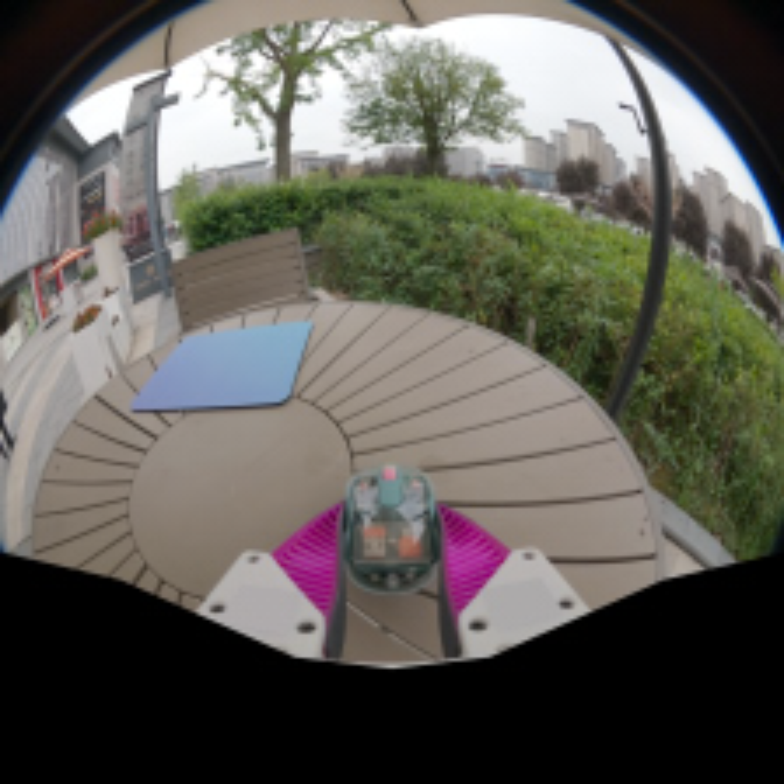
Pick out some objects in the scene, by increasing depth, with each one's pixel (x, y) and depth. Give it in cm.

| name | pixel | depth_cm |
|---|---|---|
| blue rectangular mat | [236, 369] | 38.2 |
| brown wooden chair | [222, 281] | 86.7 |

